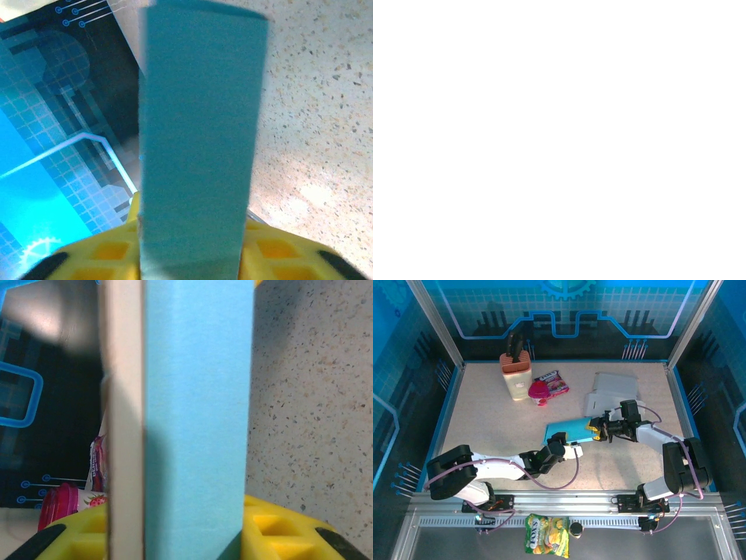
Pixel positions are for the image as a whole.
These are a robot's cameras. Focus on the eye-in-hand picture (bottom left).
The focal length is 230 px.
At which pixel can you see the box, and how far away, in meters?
(198, 426), 0.059 meters

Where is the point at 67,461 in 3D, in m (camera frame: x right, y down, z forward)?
(-0.301, 0.105, 0.573)

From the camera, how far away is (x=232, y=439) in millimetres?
61

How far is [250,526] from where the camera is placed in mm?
63

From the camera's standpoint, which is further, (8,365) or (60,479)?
(60,479)

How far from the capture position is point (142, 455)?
0.187 ft

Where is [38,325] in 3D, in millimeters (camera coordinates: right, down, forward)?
(-332, -211, 502)

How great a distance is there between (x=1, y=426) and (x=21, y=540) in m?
0.305

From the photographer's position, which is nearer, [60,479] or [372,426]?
[372,426]

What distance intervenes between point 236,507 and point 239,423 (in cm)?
2.3

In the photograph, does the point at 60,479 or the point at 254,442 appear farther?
the point at 60,479

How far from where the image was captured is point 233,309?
5.7cm

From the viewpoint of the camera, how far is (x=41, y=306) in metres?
0.500

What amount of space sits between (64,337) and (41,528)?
42.6cm

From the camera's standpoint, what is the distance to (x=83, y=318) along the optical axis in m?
0.549

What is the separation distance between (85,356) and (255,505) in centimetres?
59.0

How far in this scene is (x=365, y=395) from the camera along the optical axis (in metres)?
0.140

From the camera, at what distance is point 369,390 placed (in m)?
0.140
